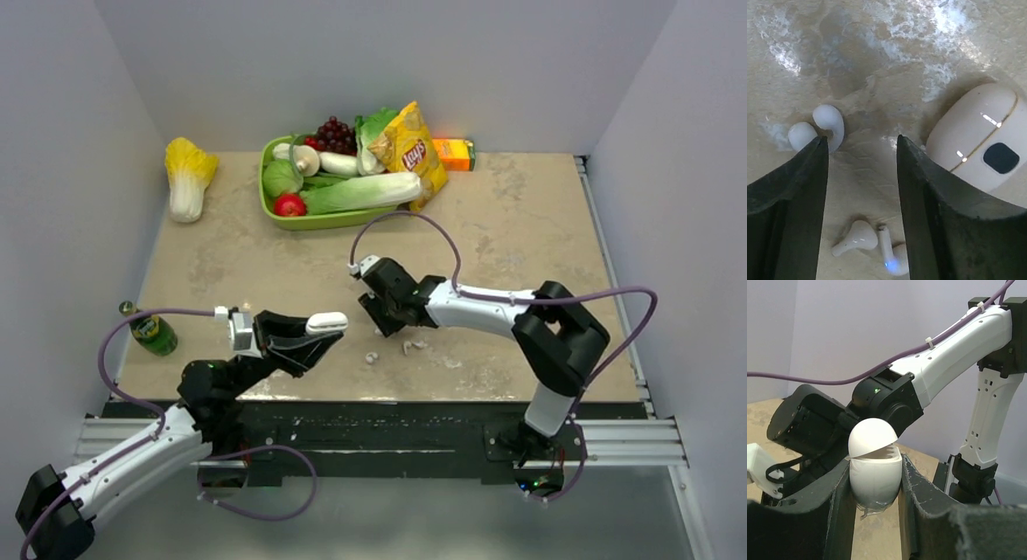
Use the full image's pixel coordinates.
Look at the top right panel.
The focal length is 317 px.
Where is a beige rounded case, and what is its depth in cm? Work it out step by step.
Position in the image: (985, 136)
Endpoints: (953, 106), (1018, 167)
Size in pixels = sqrt((1018 - 953)^2 + (167 - 106)^2) = 89 px
Physical size ≈ 4.3 cm
Depth = focal length * physical size / size in pixels = 317 * 4.3 / 89 = 15.3 cm
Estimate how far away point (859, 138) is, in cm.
16.5
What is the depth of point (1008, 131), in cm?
14.1
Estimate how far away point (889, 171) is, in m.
0.17
